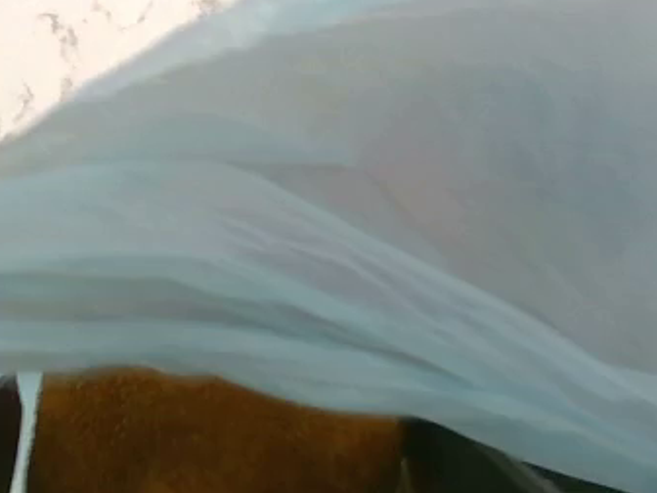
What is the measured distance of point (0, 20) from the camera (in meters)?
0.423

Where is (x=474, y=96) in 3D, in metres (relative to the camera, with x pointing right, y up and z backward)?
(0.043, 0.045, -0.242)

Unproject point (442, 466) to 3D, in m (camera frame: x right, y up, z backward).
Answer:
(0.018, -0.035, -0.122)

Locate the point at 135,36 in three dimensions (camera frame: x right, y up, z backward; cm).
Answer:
(-9.5, 10.4, -37.4)

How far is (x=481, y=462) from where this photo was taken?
0.104 meters

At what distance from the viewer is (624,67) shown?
9.62 inches

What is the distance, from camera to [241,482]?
11.5 cm

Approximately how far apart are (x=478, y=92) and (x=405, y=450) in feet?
0.434

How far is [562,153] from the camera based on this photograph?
0.241m

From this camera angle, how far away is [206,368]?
0.400ft

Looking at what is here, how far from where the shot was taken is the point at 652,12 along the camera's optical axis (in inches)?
9.90

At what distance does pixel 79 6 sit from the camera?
0.398 metres

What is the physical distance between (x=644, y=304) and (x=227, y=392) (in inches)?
5.91

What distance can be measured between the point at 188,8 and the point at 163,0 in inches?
0.72

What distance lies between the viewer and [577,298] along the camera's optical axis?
0.231 meters

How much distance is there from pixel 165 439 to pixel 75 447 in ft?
0.048

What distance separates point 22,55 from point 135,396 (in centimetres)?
34.3
